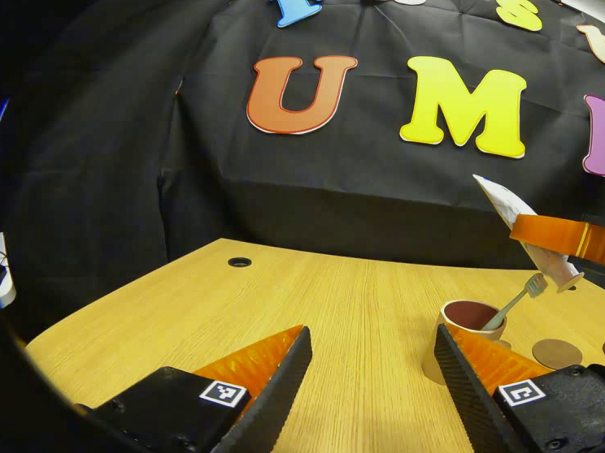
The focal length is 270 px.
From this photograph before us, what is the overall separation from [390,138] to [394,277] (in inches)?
14.81

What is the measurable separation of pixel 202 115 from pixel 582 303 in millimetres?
1135

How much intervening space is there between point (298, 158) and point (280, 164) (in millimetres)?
46

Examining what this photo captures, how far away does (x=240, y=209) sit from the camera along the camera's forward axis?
69.1 cm

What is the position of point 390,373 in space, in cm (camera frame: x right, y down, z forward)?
(8.7, 19.1, 23.9)

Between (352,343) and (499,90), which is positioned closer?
(352,343)

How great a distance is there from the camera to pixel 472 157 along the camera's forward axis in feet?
1.696

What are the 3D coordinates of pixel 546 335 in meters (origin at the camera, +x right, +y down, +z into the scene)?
(0.366, 0.210, 0.239)

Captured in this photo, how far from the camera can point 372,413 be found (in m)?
0.180

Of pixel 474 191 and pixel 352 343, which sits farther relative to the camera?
pixel 474 191

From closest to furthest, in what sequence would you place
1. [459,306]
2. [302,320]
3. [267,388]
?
[267,388] < [459,306] < [302,320]

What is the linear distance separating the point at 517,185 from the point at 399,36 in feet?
1.926

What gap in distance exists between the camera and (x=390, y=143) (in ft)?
1.879

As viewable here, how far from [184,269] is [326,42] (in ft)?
2.472

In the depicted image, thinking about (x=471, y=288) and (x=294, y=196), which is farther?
(x=294, y=196)

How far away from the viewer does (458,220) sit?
550mm

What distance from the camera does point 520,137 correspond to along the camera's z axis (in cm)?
45.4

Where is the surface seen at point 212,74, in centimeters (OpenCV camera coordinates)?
(-31.8, -51.1, 63.7)

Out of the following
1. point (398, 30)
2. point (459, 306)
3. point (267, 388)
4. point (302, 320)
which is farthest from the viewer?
point (398, 30)

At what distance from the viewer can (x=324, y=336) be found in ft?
1.045

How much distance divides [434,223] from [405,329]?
34.9 cm

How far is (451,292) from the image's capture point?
0.439 meters

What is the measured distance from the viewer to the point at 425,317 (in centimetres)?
36.1
